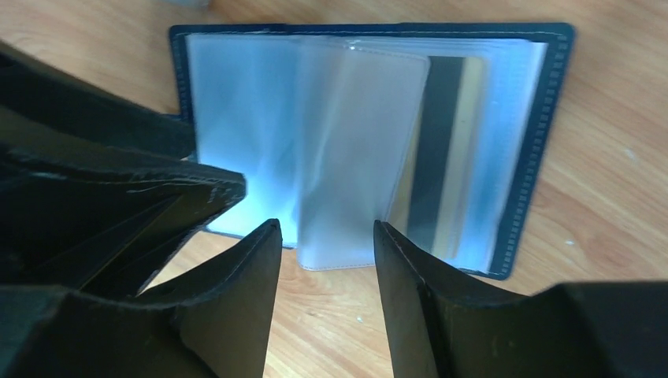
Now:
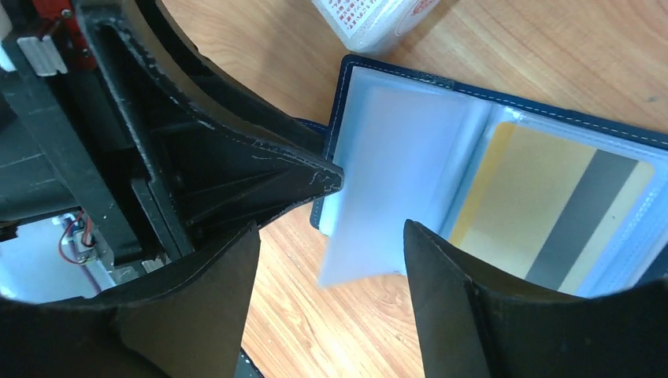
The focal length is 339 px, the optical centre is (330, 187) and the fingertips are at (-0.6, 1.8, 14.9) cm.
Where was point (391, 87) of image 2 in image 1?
[228, 45]
